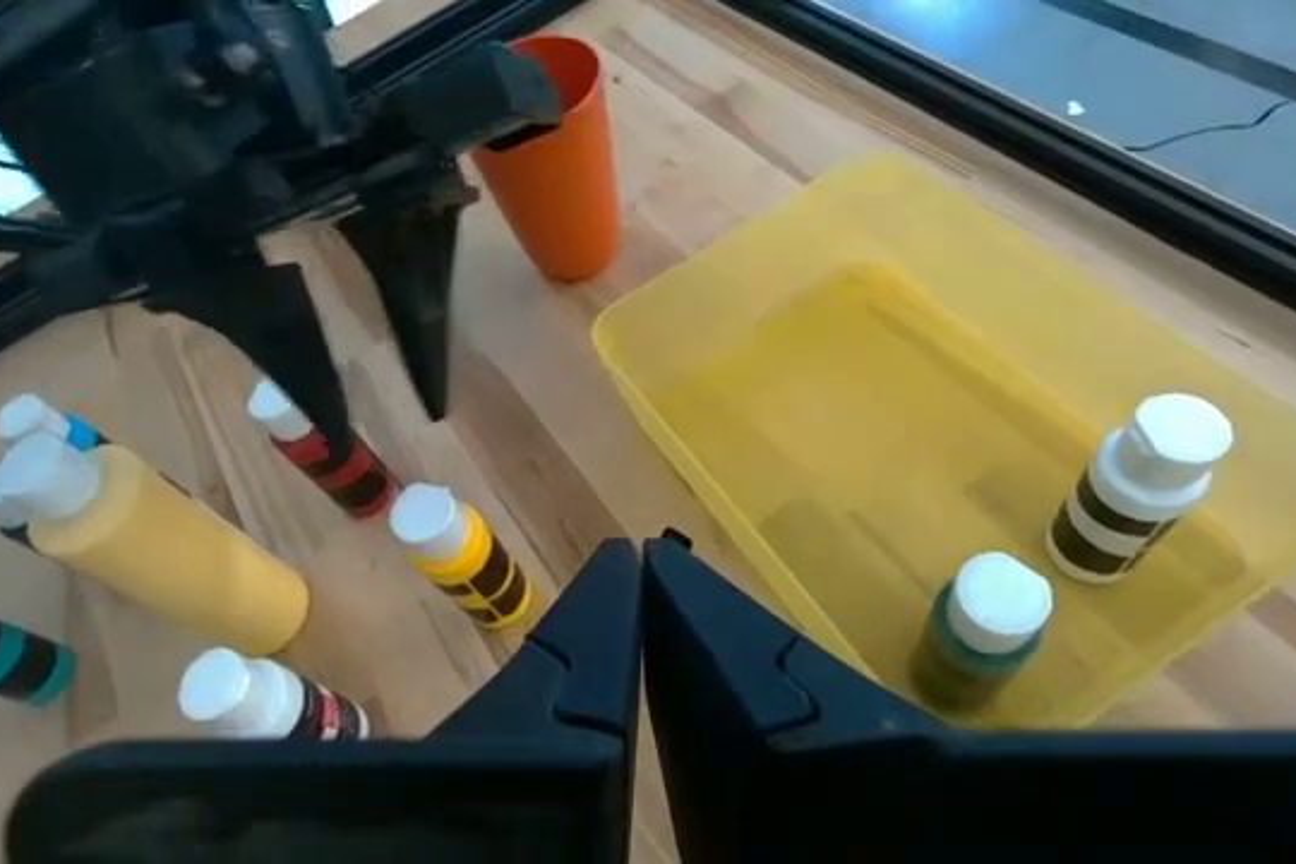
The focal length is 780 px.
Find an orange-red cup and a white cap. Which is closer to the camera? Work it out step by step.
Orange-red cup: pixel (550, 181), depth ≈ 41.1 cm
White cap: pixel (999, 608), depth ≈ 23.6 cm
Compare the depths: 23.6 < 41.1
Closer to the camera: white cap
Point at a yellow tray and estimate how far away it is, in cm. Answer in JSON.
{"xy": [882, 373], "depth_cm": 40.5}
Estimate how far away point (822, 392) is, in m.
0.408
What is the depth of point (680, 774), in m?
0.081
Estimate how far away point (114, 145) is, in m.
0.182
